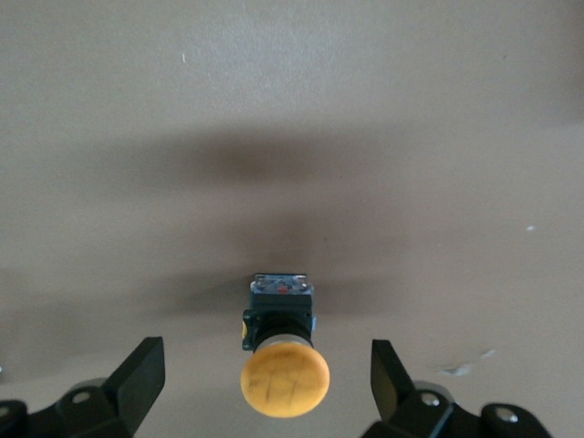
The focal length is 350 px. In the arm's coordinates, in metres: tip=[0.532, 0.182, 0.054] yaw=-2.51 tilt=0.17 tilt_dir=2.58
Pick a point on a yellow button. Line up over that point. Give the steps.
Yellow button: at (286, 376)
Going straight down, the gripper lands at: (271, 348)
Offset right in the image: about 0.007 m
Offset up in the image: about -0.003 m
Image right, in the arm's axes = (cos(yaw), sin(yaw)) = (cos(-2.51), sin(-2.51)) = (-0.807, -0.590)
Image up, in the arm's axes = (-sin(yaw), cos(yaw)) = (0.590, -0.807)
Move = offset right * image right + offset up * image up = 0.007 * (-0.807, -0.590) + (-0.003) * (0.590, -0.807) = (-0.007, -0.002) m
Target = tip + move = (0.532, 0.182) + (-0.007, -0.002) = (0.525, 0.180) m
Distance to move = sqrt((-0.007)^2 + (-0.002)^2) = 0.007 m
Lined up before moving (within 0.02 m)? 0.007 < 0.02, so yes
